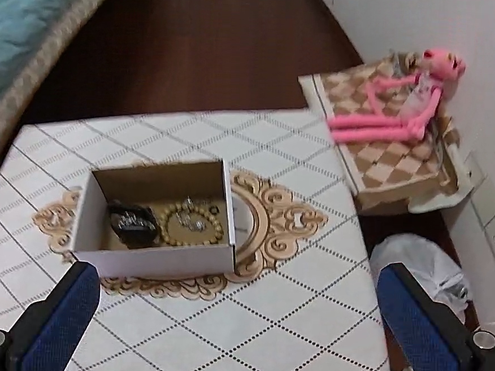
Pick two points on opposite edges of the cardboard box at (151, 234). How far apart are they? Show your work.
Actual size ≈ 14.1 cm
Endpoints: (148, 165), (154, 279)
Size in the image = √((154 − 148)² + (279 − 165)²) = 114 px
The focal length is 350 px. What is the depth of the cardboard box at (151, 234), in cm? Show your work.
Distance = focal length × actual size ÷ size in the image = 350 × 14.1 ÷ 114 = 43.3 cm
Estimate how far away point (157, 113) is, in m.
1.313
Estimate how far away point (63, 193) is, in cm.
48.3
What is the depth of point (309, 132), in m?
0.559
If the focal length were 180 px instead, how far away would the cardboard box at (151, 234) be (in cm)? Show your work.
Distance = focal length × actual size ÷ size in the image = 180 × 14.1 ÷ 114 = 22.3 cm
